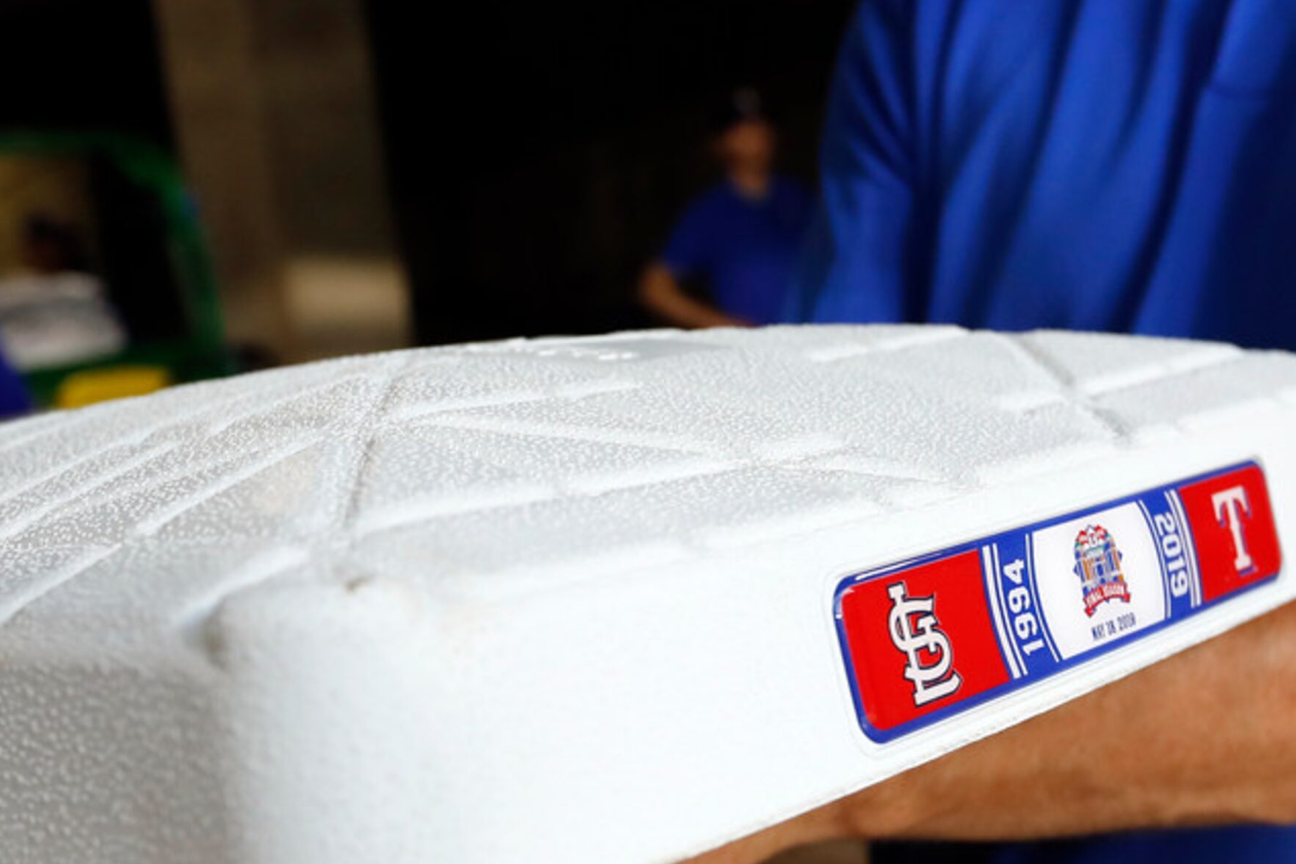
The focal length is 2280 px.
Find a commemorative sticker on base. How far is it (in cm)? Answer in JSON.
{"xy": [1047, 596], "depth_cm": 60.8}
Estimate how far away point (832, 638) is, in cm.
55.9
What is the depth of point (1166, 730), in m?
0.754
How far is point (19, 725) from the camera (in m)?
0.543
